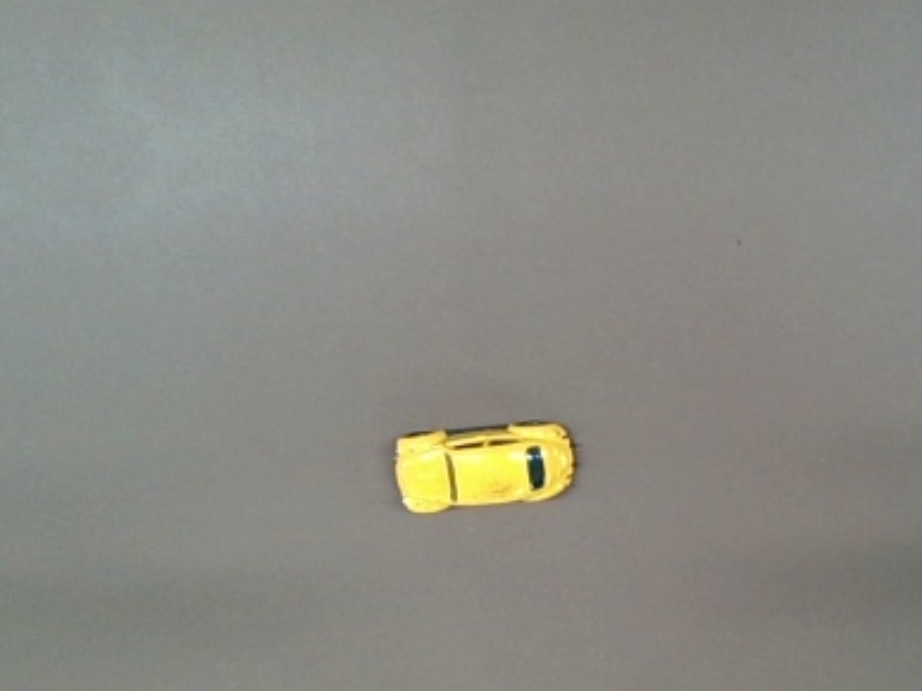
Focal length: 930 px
<question>Tell me the width of the yellow beetle car in the real world. Use a full sentence.</question>
<answer>Width-wise, the yellow beetle car comes in at 4.5cm.</answer>
